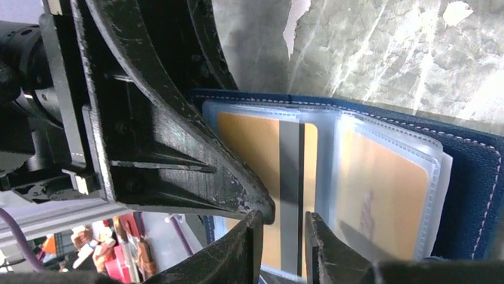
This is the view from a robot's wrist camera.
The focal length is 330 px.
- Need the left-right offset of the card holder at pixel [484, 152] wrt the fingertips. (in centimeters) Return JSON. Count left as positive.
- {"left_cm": -6.2}
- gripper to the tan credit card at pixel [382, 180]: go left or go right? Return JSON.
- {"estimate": "right"}
